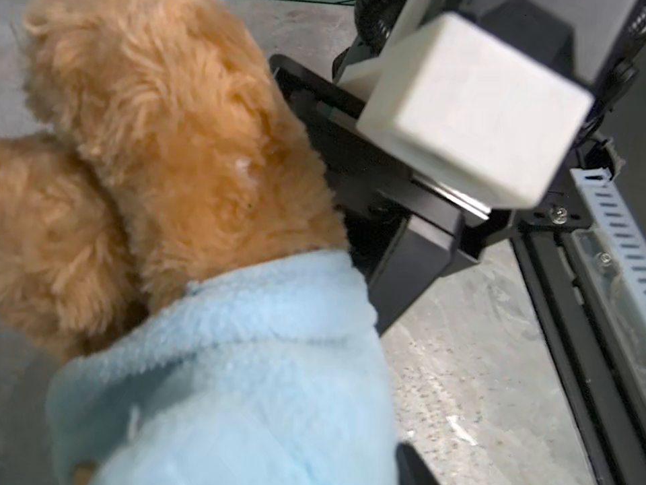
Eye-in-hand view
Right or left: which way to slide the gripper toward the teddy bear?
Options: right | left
left
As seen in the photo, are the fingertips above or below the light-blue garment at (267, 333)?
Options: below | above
below
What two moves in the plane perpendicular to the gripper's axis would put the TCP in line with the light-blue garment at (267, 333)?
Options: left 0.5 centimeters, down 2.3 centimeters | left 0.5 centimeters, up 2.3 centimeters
left 0.5 centimeters, up 2.3 centimeters
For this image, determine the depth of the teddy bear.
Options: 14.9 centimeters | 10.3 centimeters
10.3 centimeters
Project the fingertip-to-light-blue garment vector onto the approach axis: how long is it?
1.1 centimeters
